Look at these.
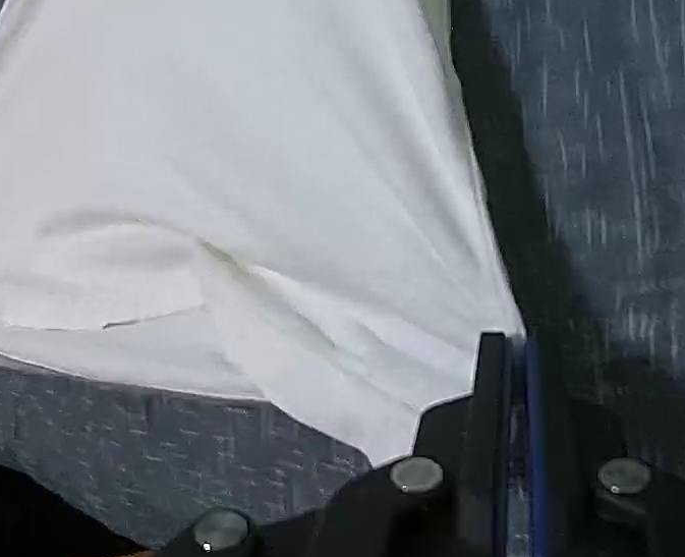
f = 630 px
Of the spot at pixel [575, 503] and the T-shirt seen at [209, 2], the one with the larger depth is the T-shirt seen at [209, 2].
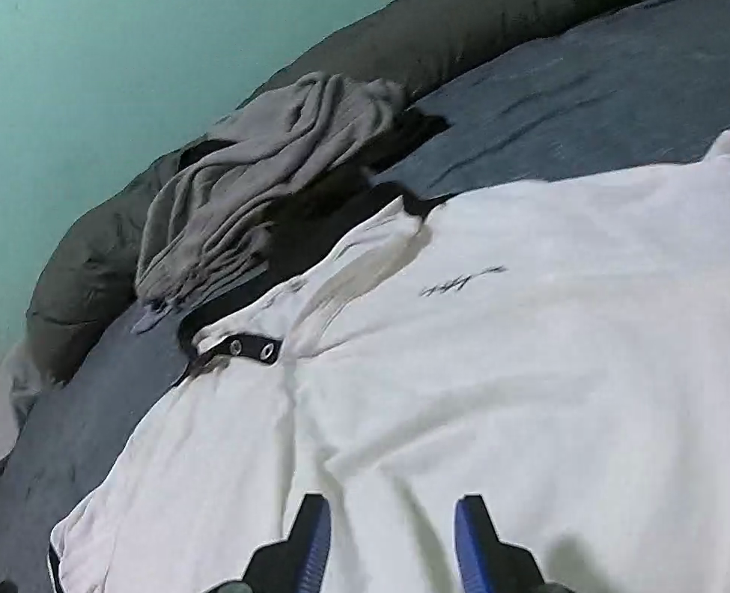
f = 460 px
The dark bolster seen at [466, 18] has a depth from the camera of 59 centimeters.
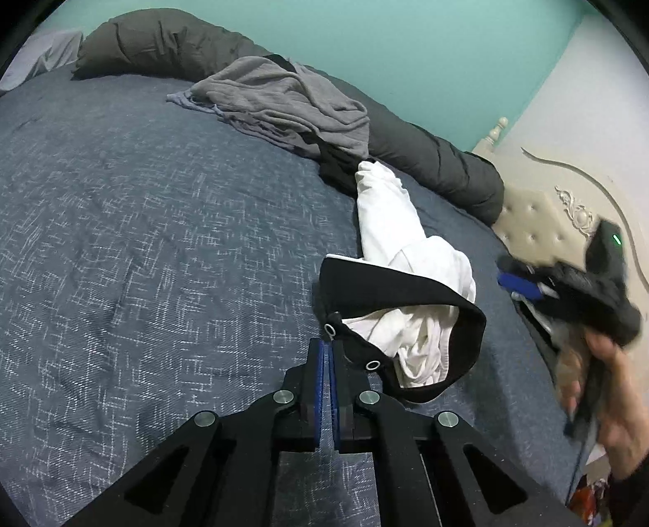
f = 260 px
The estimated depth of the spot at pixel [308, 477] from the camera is 11 centimeters.
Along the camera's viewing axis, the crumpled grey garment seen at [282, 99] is 43 centimeters out.
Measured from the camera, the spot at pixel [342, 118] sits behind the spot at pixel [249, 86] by 13 centimeters.
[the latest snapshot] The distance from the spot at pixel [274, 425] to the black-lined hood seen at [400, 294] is 14 centimeters.
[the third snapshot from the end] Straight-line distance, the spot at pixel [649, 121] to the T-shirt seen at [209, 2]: 21 centimeters.
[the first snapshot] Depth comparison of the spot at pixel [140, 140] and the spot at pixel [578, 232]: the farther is the spot at pixel [140, 140].
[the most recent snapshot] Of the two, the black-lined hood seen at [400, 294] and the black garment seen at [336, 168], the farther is the black garment.
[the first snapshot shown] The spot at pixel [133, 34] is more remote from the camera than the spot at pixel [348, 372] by 13 centimeters.
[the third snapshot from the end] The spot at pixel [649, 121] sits 14 centimeters from the camera.
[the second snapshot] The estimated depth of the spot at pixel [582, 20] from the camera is 56 centimeters.
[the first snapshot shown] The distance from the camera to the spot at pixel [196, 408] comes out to 22 centimeters.
